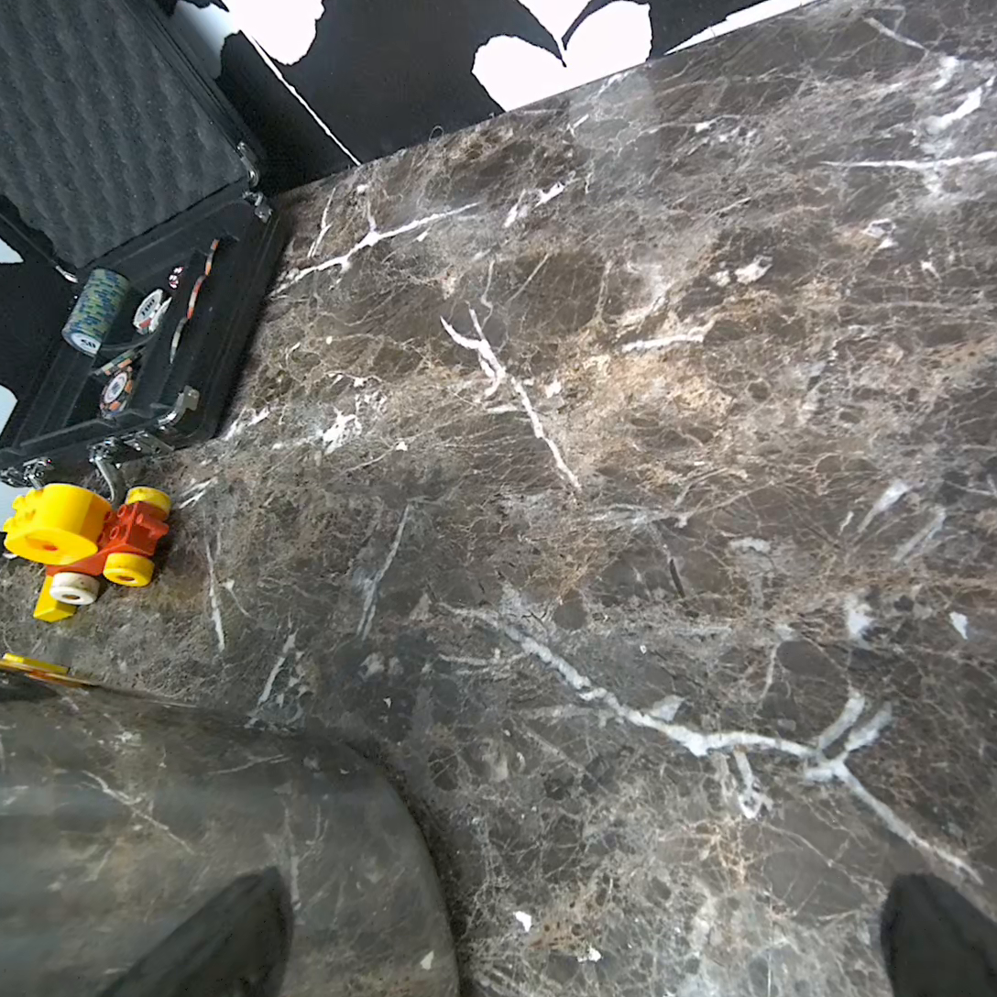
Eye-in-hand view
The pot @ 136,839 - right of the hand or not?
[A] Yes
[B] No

[B]

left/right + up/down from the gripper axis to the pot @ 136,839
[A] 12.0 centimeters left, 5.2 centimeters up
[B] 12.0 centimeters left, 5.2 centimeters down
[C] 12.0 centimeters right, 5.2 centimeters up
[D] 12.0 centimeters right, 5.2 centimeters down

[B]

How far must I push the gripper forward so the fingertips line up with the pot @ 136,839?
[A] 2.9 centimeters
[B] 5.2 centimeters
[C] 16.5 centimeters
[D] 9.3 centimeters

[B]

